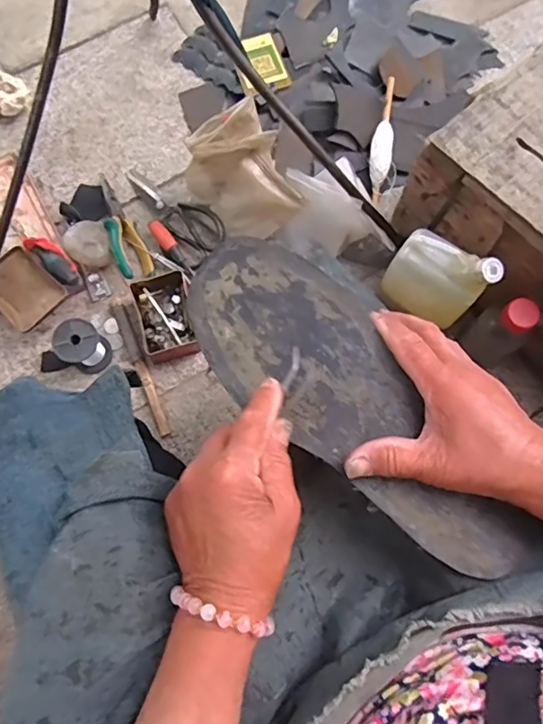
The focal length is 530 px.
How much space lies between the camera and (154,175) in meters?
0.846

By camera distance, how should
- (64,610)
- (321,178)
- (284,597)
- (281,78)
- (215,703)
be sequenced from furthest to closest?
(281,78), (321,178), (284,597), (64,610), (215,703)

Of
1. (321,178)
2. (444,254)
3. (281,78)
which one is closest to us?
(444,254)

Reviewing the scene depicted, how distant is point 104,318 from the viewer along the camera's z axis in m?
0.796

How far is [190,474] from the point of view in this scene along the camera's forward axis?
1.072 ft

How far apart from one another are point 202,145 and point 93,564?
56.1 cm

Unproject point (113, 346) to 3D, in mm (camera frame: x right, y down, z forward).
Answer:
(-234, -23, 788)

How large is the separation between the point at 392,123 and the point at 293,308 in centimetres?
56.9

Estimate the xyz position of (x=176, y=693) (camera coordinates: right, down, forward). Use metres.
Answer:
(-0.050, 0.174, 0.288)

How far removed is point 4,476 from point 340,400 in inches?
9.01

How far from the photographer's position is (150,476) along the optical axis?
35.5 centimetres

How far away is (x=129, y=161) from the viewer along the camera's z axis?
844 millimetres

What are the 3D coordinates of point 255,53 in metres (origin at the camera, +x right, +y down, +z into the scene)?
(-0.027, -0.516, 0.870)

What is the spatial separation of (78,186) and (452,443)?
73.3cm

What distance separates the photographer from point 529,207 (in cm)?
59.3

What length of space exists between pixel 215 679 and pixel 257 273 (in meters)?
0.254

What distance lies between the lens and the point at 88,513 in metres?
0.326

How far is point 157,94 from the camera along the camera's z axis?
0.868 metres

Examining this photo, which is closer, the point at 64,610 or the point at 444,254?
the point at 64,610

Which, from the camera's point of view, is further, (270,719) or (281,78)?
(281,78)

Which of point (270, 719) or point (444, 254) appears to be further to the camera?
point (444, 254)

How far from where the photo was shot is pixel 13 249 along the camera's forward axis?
2.457ft

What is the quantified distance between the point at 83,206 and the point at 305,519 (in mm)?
638
